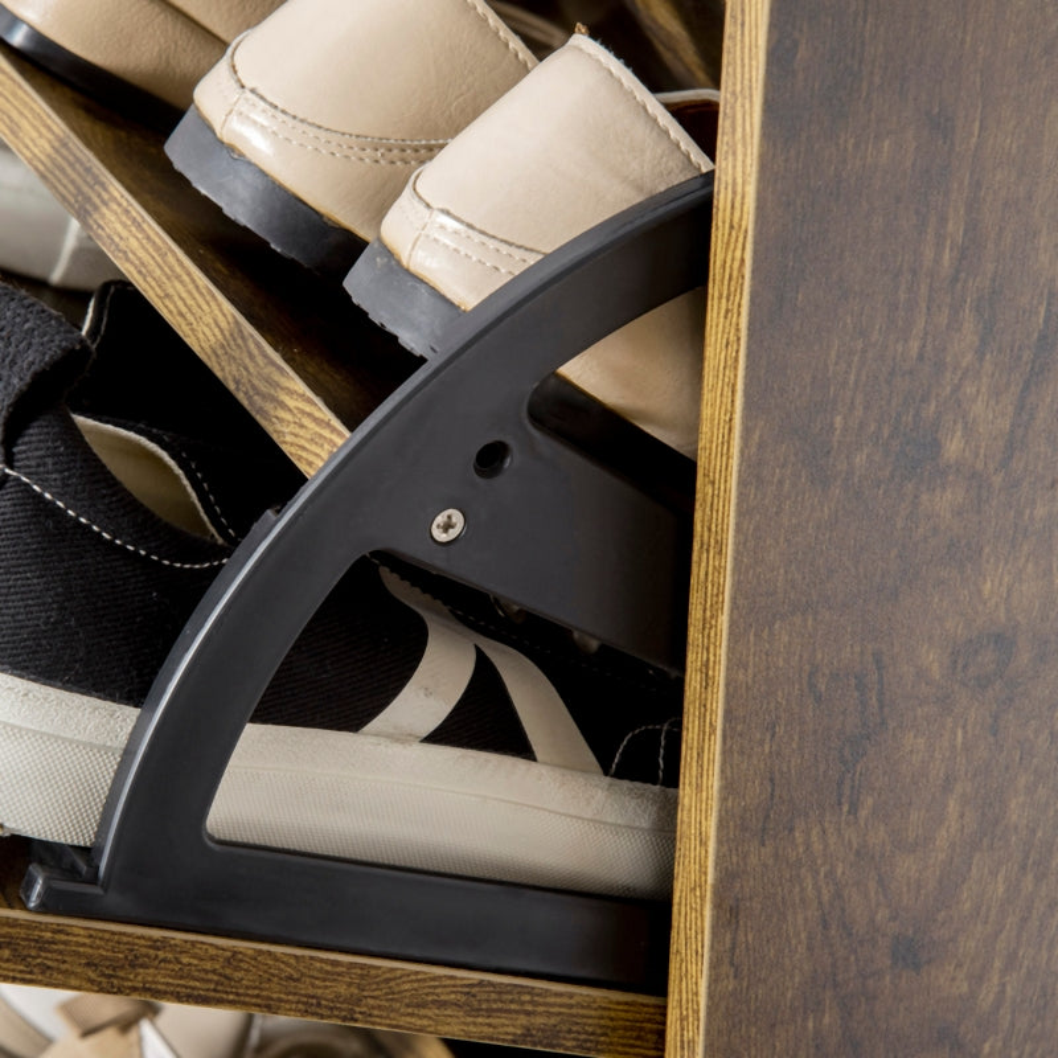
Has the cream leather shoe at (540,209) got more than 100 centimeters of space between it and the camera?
No.
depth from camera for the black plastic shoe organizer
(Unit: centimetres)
~44.1 centimeters.
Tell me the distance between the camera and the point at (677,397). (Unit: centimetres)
~46.4 centimeters.
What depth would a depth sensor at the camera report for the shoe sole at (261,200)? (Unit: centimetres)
~48.7 centimeters.
